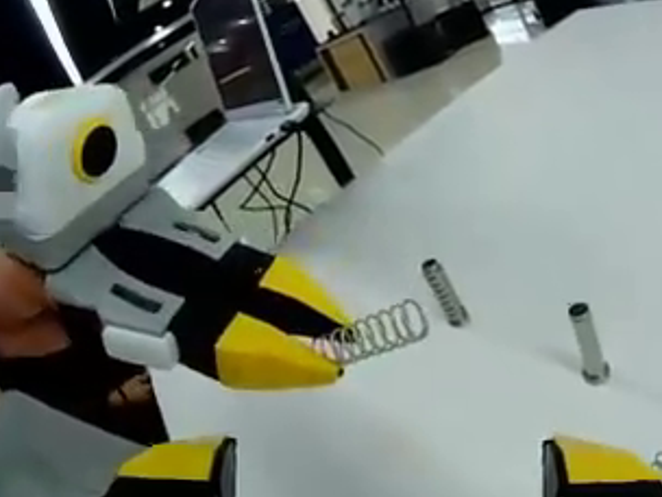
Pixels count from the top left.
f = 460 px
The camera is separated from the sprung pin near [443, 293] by 32.2 cm.
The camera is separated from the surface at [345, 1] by 494.5 cm.
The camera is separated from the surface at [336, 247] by 56.2 cm.
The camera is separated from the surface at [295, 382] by 17.3 cm.
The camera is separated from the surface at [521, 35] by 399.2 cm.
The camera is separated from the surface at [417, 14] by 460.0 cm.
